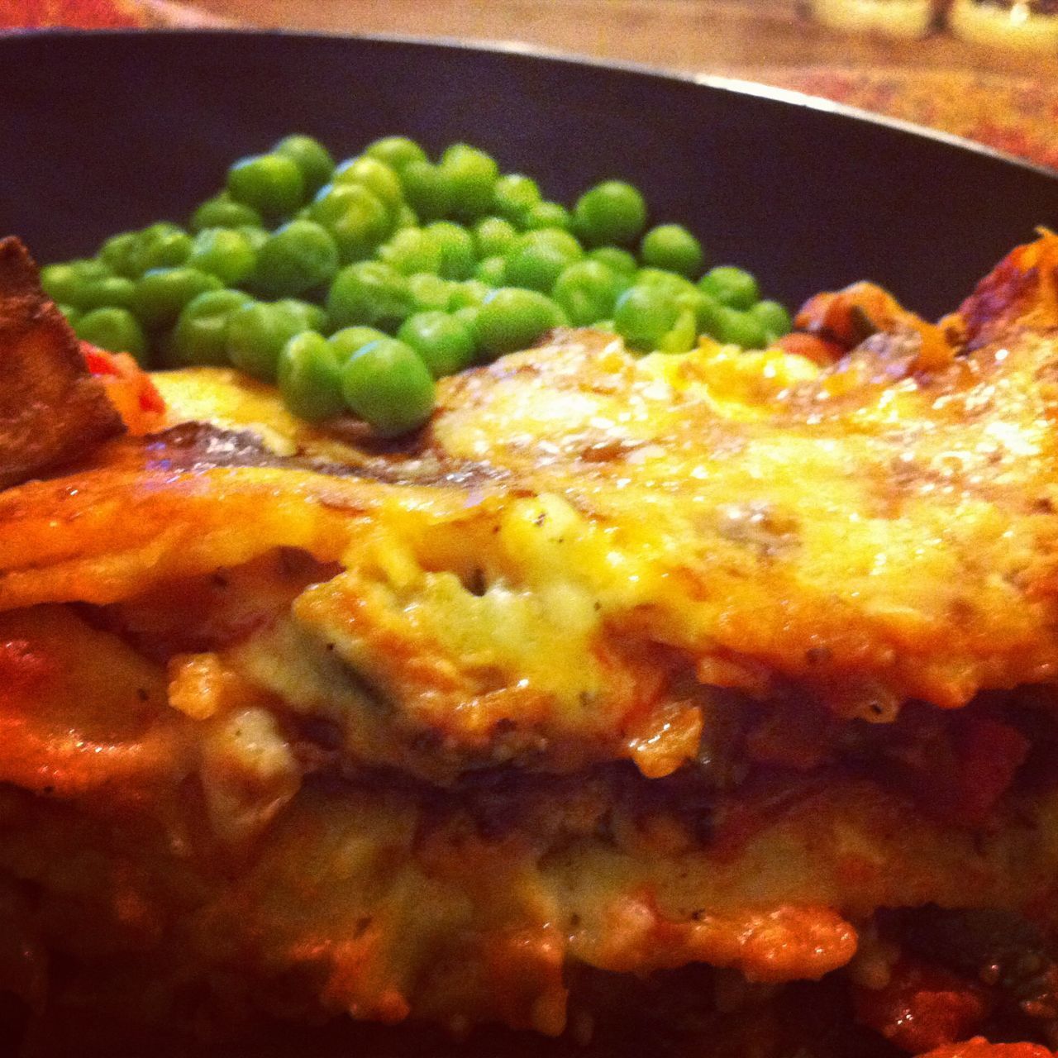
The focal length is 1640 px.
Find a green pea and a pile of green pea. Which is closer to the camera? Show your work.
Green pea: pixel (388, 386), depth ≈ 14.6 cm
Pile of green pea: pixel (396, 278), depth ≈ 17.1 cm
Compare the depths: 14.6 < 17.1
Closer to the camera: green pea
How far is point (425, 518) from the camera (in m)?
0.120
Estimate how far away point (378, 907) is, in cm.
11.8
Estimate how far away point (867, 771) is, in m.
0.125
